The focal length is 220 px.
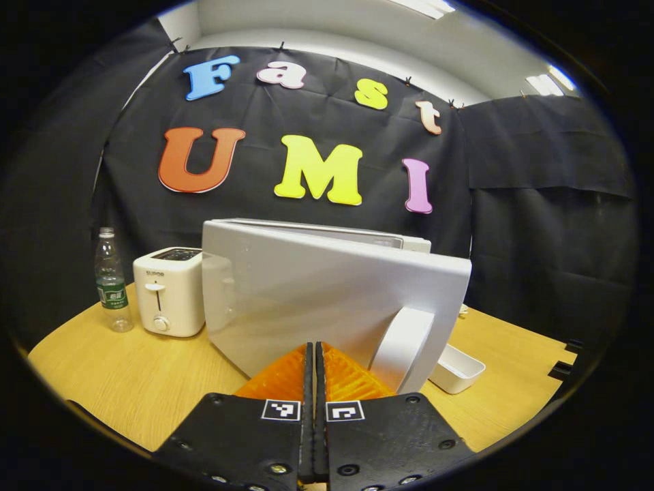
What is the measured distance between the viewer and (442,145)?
0.91m

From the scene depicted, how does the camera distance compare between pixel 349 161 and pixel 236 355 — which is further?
pixel 349 161

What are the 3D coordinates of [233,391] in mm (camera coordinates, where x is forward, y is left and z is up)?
(203, 120, -215)

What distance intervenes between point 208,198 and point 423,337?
2.385 feet

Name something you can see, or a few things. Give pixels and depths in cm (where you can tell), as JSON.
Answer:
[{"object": "empty white tray", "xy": [457, 369]}, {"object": "white microwave door", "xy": [309, 294], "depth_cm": 15.9}, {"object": "white toaster", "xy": [167, 291], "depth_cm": 27.2}, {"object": "wooden table", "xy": [146, 382]}, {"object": "water bottle", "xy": [109, 281]}]

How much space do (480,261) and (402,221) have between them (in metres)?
0.50

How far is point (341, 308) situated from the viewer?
0.14 meters

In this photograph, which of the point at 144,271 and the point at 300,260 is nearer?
the point at 300,260

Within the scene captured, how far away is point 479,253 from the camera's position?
911 mm

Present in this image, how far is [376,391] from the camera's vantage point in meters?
0.08

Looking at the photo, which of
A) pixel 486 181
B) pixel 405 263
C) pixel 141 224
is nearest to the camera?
pixel 405 263

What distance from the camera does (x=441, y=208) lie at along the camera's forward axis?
0.95 m

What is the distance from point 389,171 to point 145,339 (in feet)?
3.33

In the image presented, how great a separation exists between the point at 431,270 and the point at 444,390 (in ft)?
0.93

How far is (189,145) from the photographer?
0.58m

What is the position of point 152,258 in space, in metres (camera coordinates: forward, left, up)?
(0.296, 0.311, -0.024)

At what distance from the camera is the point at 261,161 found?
2.266 ft

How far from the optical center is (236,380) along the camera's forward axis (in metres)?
0.23
